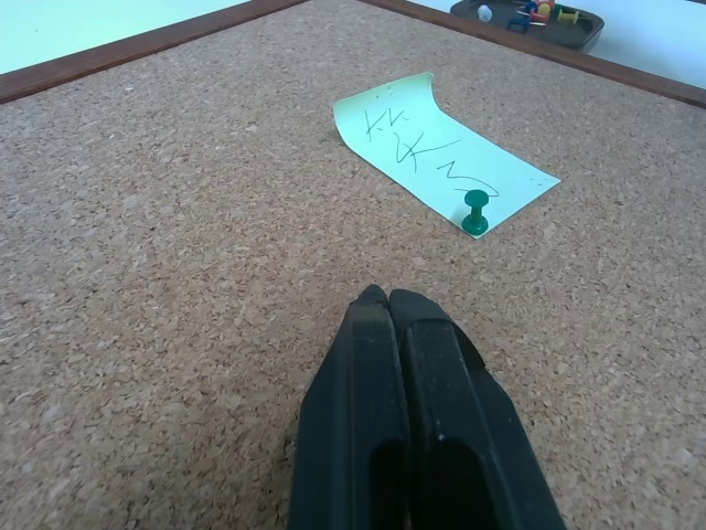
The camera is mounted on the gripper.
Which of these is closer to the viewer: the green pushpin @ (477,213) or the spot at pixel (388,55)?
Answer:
the green pushpin @ (477,213)
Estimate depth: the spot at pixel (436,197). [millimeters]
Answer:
144 millimeters
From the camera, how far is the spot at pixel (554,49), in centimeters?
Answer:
24.0 centimeters
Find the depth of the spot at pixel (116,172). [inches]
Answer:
5.4 inches
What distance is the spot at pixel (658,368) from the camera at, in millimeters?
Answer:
106 millimeters
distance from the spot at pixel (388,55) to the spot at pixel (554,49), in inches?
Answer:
3.9 inches
